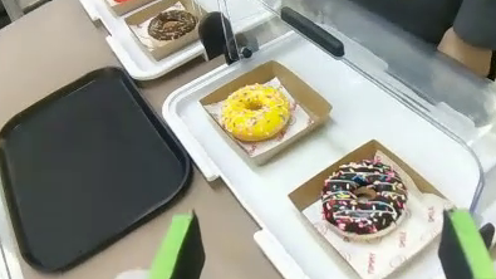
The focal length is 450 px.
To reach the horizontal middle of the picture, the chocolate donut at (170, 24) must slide right.
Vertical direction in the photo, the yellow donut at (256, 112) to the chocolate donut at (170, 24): up.
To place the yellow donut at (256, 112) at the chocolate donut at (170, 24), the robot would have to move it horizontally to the left in the image.
